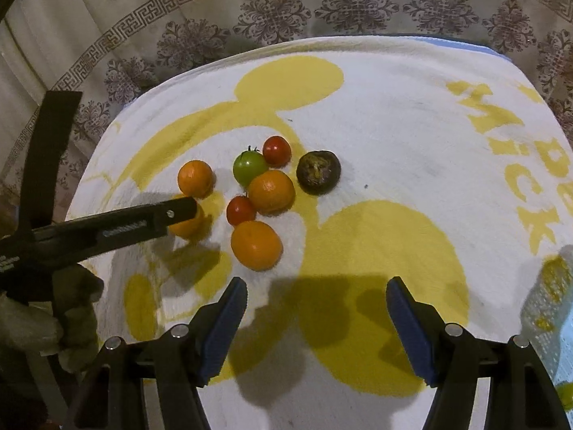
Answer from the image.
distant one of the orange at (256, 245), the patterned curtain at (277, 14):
the patterned curtain
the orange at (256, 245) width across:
1.7 in
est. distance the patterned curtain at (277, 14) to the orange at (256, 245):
16.4 in
